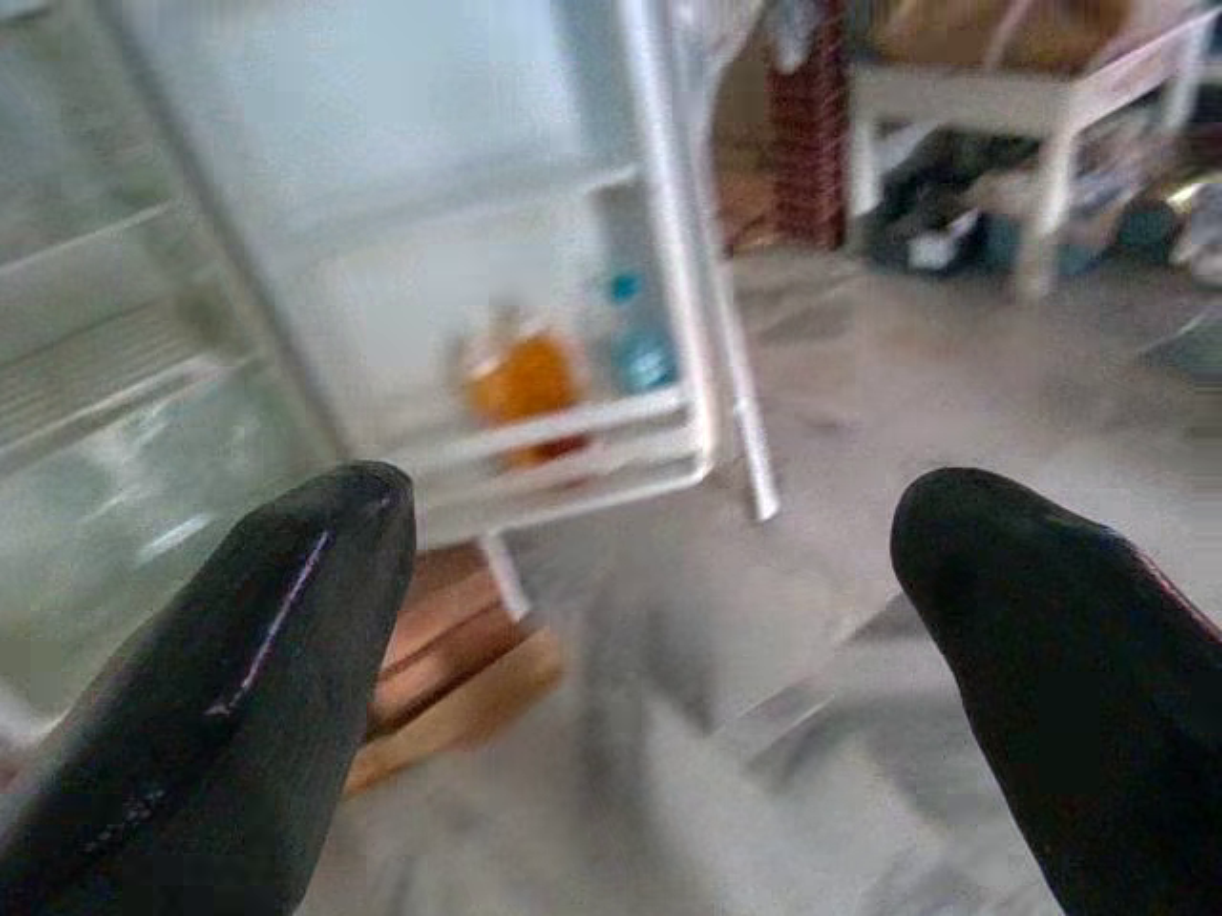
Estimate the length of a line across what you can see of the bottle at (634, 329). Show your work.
Physical size ≈ 11.7 cm
Opposite edges: (619, 276), (651, 390)
Size in the image = √((651 - 619)² + (390 - 276)²) = 118 px
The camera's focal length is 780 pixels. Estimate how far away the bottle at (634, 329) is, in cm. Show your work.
Depth = focal length · physical size / size in the image = 780 · 11.7 / 118 = 77.3 cm
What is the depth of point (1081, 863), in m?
0.070
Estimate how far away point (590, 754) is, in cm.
94.6
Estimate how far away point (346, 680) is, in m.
0.080
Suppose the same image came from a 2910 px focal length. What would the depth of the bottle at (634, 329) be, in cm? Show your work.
Depth = focal length · physical size / size in the image = 2910 · 11.7 / 118 = 288.5 cm
